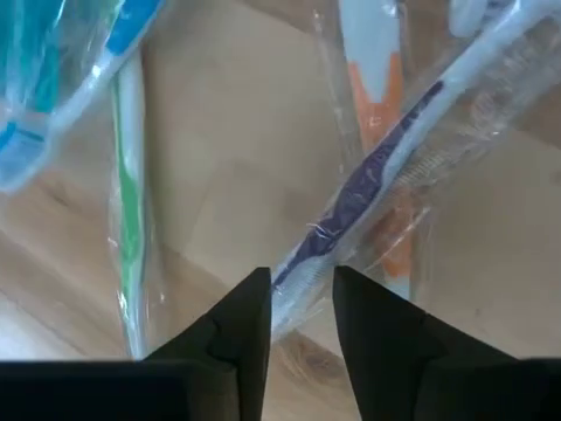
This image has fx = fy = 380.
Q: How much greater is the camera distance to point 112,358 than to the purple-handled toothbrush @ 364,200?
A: about 63mm
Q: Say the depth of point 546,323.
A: about 106mm
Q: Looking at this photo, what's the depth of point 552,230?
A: about 101mm
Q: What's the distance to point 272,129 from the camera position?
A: about 120mm
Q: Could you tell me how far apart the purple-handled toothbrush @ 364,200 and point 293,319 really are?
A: about 50mm
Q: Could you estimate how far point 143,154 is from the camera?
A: about 132mm
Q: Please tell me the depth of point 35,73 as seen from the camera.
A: about 126mm
